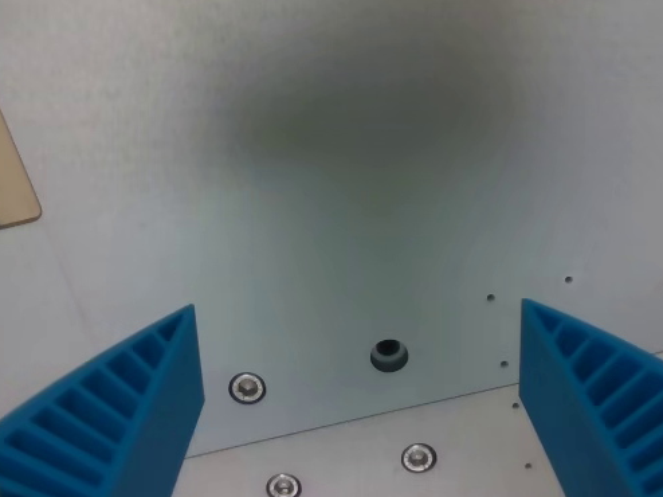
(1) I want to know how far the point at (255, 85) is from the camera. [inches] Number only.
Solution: 13
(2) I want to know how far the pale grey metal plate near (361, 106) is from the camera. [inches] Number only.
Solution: 13
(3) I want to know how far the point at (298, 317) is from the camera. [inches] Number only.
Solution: 15
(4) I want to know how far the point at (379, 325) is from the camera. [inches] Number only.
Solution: 15
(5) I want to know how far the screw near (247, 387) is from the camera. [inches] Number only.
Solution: 15
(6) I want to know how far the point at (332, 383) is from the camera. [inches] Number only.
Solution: 15
